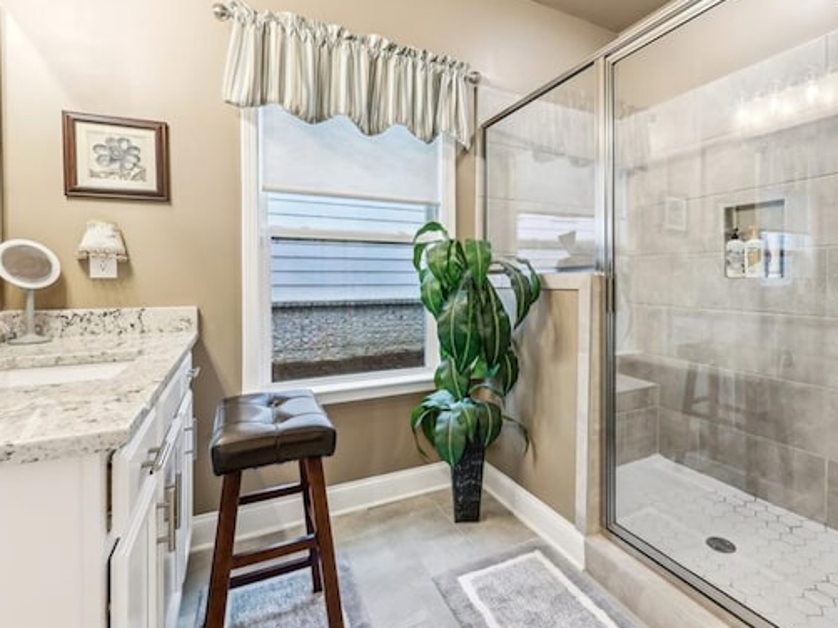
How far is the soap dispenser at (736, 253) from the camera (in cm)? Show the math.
Endpoints: (733, 228), (735, 278)
Physical span ≈ 23.6 cm
Apparent span = √((735 − 733)² + (278 − 228)²) = 50 px
Focal length ≈ 440 px
Distance from the camera = focal length × physical span ÷ apparent span = 440 × 23.6 ÷ 50 = 207.7 cm
